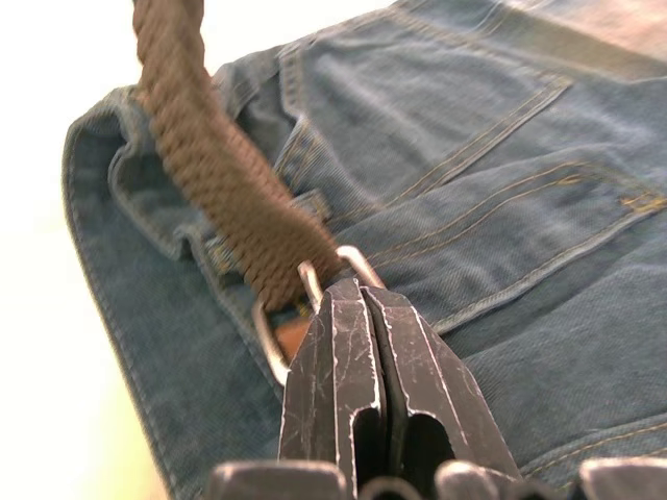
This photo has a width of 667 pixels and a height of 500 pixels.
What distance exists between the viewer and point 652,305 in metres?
0.142

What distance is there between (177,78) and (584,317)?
14.7 cm

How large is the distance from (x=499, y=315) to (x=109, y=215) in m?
0.156

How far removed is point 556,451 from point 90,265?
0.171m

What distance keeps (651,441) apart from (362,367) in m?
0.111

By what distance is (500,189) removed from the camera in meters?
0.183

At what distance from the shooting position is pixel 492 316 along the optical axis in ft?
0.471

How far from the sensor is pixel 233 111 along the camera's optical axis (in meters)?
0.223

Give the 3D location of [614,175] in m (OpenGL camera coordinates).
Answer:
(0.128, 0.034, -0.185)

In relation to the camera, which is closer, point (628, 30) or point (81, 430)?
point (81, 430)

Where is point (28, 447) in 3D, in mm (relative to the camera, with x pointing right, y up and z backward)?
(-97, -63, -128)

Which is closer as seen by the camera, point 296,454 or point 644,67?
point 296,454

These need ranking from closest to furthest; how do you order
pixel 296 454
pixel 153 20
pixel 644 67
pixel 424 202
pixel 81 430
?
1. pixel 296 454
2. pixel 153 20
3. pixel 81 430
4. pixel 424 202
5. pixel 644 67

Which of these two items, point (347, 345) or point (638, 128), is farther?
point (638, 128)

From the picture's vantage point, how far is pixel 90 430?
0.131m

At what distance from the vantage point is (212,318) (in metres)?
0.148

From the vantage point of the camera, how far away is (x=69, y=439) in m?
0.129

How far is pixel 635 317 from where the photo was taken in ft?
0.458

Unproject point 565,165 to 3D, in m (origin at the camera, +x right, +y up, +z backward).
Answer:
(0.108, 0.039, -0.190)

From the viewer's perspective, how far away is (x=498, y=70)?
0.256 metres

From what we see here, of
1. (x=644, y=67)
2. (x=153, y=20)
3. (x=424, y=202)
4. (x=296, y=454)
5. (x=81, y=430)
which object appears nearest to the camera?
(x=296, y=454)

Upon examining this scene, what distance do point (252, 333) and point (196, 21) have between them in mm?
95

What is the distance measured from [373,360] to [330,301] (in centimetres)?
1.7
